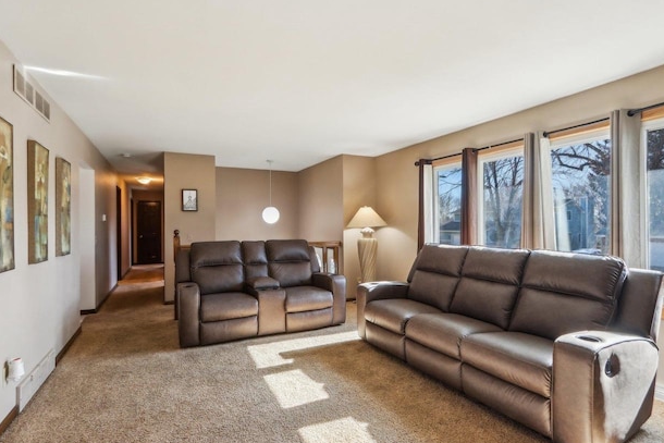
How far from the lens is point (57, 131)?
3.29 m

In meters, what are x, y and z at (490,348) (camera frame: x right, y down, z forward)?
(1.04, 0.83, 2.33)

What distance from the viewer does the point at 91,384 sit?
2755mm

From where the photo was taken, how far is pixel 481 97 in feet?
10.9

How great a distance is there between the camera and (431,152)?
4.94 m

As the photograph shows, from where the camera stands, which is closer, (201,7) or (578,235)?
(201,7)

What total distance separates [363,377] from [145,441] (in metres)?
1.60

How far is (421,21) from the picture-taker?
2.07 m

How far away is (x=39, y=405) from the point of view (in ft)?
8.02

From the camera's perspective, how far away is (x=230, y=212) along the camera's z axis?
722 cm

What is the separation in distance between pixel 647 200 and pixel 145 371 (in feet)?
14.3

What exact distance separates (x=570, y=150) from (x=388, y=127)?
192 cm

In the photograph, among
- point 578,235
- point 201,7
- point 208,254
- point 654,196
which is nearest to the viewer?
point 201,7

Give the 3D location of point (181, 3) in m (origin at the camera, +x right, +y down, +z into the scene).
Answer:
(-0.80, -1.16, 1.85)

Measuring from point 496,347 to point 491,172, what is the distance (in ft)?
8.44

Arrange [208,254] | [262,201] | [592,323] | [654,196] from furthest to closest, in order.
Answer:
[262,201] > [208,254] > [654,196] > [592,323]

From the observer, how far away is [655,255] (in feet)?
9.23

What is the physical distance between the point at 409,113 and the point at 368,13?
6.30 ft

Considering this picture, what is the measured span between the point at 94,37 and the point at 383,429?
3.02m

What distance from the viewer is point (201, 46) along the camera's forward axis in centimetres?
230

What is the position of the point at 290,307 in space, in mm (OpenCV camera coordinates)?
(-485, 990, 4046)

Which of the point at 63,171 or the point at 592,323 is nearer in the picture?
the point at 592,323

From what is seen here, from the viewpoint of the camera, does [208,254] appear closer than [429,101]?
No
